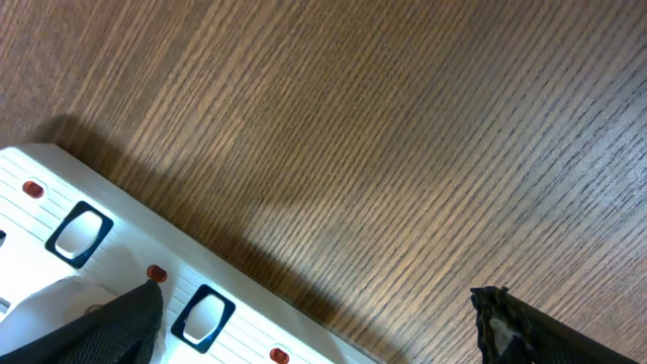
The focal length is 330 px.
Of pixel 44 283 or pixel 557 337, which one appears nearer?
pixel 557 337

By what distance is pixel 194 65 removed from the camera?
128 millimetres

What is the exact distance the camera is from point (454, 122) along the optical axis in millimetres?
122

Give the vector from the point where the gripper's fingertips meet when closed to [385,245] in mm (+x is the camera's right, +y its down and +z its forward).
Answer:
(26, -9, 37)

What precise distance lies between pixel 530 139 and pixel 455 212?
38 millimetres

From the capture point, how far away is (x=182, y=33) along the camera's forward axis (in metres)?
0.126

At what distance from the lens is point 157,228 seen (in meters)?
0.128

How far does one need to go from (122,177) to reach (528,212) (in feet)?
0.537

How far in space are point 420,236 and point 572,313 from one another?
0.223ft

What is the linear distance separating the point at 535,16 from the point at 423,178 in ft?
0.225

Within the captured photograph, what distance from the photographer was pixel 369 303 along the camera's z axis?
136mm

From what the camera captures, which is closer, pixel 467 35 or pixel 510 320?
pixel 510 320

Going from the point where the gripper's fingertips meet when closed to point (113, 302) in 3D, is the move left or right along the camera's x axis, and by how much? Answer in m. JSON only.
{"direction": "left", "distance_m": 0.048}

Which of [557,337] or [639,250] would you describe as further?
[639,250]

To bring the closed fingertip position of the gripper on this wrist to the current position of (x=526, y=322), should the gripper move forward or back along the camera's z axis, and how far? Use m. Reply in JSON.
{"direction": "back", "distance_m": 0.022}

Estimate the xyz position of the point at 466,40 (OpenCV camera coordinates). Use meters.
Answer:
(0.053, -0.051, 0.118)

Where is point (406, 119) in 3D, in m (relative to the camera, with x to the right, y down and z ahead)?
(0.033, -0.023, 0.124)

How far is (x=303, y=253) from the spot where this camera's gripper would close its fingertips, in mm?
41

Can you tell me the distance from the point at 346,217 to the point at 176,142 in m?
0.075

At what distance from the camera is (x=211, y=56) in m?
0.127

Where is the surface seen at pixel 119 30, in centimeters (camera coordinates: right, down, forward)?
(-7.9, -5.9, 12.8)

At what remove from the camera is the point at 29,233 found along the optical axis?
0.116 m

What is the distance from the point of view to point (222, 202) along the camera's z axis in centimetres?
13.5

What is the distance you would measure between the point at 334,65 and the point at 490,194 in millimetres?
77

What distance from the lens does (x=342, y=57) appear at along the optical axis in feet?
0.402
